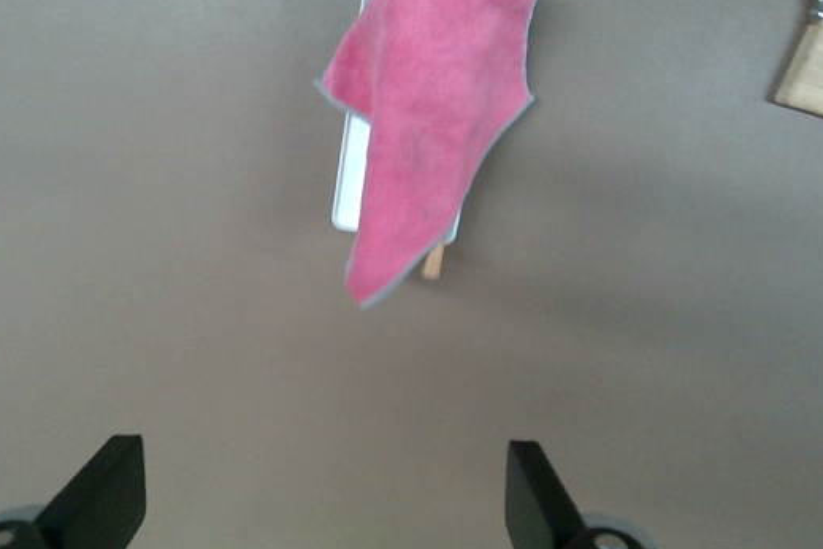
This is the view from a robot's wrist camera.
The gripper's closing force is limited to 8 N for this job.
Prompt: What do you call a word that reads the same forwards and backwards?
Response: A palindrome

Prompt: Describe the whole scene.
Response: A pink cloth with a grey edge lies over a white, flat object on a plain greyish-brown surface, with a small wooden-looking tip showing below it. Part of a light wooden item is visible in the upper right corner. Two dark gripper fingers reach in from the bottom of the picture.

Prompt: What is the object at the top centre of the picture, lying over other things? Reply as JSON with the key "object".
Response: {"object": "pink cloth"}

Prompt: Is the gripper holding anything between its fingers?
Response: No, there is nothing between the gripper's fingers.

Prompt: Before grasping the magenta-red cloth seen at (433,92), does the gripper need to go left? Answer yes or no.
Response: No.

Prompt: How far forward until the jaws are level with the white tray seen at (349,180)?
Response: 36.0 cm.

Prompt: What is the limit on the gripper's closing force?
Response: The closing force is limited to 8 N.

Prompt: Which vertical way does the arm shift, in its camera's picture, to aim straight at the magenta-red cloth seen at (433,92)?
Response: Up.

